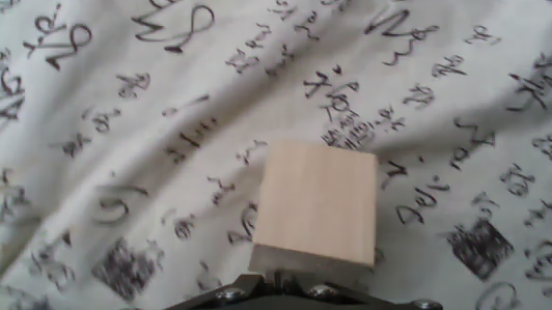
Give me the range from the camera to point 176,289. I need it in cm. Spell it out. twenty-nine centimetres
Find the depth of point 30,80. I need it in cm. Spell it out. twenty-nine centimetres
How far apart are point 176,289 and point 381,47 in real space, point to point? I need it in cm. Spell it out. twenty centimetres
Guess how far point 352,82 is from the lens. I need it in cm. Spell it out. thirty centimetres
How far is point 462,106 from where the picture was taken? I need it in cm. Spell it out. thirty centimetres
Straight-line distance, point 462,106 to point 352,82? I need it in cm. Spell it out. seven centimetres
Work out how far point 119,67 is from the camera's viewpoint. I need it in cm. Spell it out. thirty centimetres
